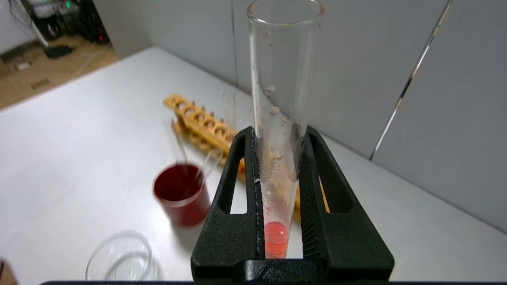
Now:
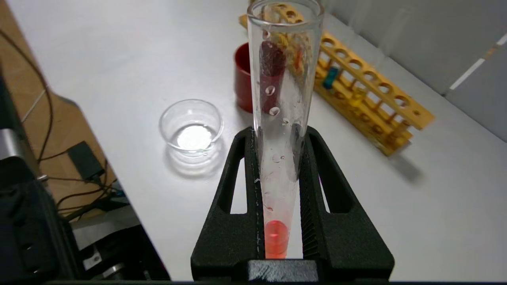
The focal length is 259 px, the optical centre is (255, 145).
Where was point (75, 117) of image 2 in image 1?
hidden
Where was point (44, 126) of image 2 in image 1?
hidden
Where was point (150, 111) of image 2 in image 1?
[81, 251]
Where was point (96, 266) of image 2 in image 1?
out of view
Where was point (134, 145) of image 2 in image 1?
out of view
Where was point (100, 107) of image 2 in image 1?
[28, 261]
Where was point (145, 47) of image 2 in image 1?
[79, 179]
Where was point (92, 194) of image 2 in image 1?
out of view
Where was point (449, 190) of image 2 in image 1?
hidden
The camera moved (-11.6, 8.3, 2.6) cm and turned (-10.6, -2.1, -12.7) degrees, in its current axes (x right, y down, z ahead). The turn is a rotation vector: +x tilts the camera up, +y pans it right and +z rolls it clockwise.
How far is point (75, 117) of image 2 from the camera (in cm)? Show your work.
Same point in image 1: hidden, so can't triangulate
Depth by eye: about 133.9 cm
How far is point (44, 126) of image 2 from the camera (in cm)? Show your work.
Same point in image 1: hidden, so can't triangulate
Depth by eye: about 130.3 cm
